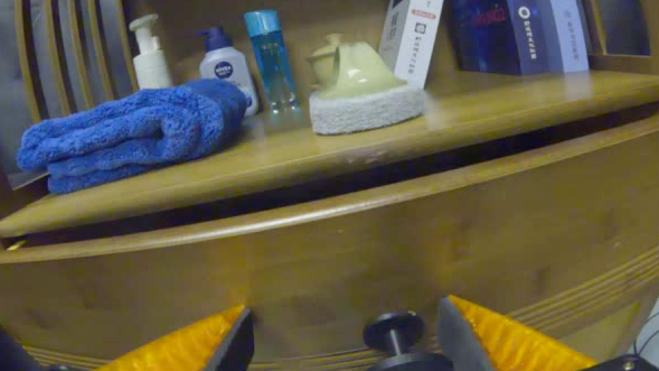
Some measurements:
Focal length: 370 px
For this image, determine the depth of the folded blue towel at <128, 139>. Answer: 230 mm
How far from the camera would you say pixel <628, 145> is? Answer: 132 mm
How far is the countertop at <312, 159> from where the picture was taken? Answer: 179 mm
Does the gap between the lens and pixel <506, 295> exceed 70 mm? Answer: Yes
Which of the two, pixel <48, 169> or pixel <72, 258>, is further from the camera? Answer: Pixel <48, 169>
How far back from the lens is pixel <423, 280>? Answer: 147 mm
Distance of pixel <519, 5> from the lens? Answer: 277 mm
